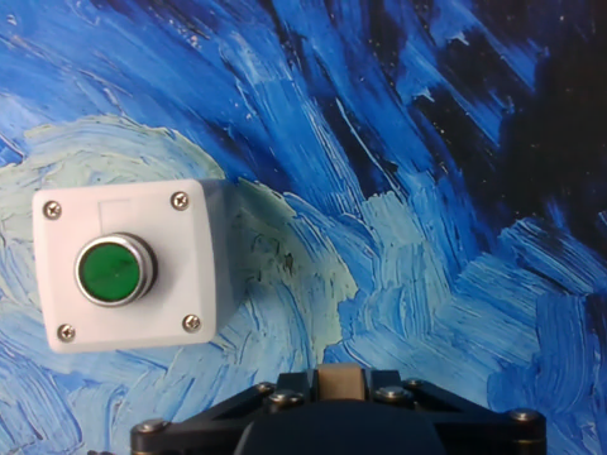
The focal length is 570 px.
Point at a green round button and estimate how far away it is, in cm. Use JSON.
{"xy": [110, 267], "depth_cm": 21.8}
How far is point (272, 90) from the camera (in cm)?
29.4
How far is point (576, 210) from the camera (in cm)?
29.8
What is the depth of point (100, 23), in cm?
29.2
